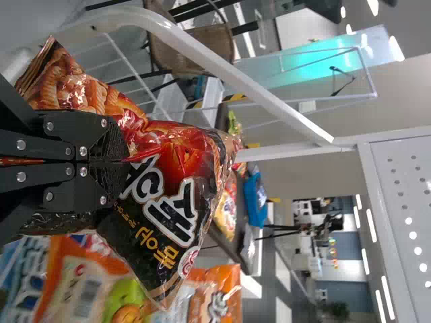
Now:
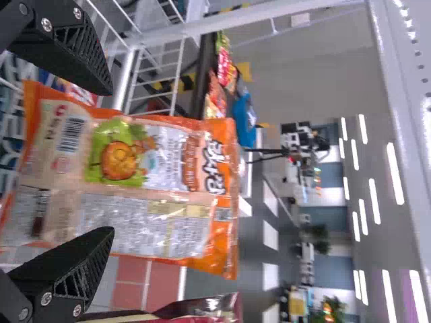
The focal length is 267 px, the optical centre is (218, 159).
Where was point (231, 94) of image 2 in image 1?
[241, 176]
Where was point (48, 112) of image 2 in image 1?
[69, 270]
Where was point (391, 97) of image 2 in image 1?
[388, 264]
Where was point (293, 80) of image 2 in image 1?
[302, 159]
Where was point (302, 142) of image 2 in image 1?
[315, 211]
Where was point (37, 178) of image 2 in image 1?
out of view
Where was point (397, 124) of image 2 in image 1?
[396, 296]
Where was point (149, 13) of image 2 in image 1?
[168, 97]
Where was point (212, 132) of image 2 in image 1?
[217, 283]
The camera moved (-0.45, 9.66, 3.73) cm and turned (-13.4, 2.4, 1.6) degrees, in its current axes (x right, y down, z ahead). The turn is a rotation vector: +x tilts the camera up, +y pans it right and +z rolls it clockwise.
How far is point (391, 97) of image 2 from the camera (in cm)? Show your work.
In image 1: (388, 264)
Lens distortion: small
With the camera's turn undone = (388, 264) rotated by (13.4, -2.4, -1.6) degrees = (365, 191)
Disparity in y = 191 - 97 = 94 px
Pixels from centre = 191 - 159 = 32 px
Depth = (focal length * move down - pixels from centre * move ahead) / disparity = (267 * 9.66 - 32 * 3.73) / 94 = (2579.22 - 119.36) / 94 = 2459.86 / 94 = 26.2 cm
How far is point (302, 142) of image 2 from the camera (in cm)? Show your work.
In image 1: (315, 211)
Lens distortion: small
With the camera's turn undone = (315, 211) rotated by (13.4, -2.4, -1.6) degrees = (302, 145)
Disparity in y = 145 - 142 = 3 px, too small to triangulate
Depth by eye ≈ 701.3 cm
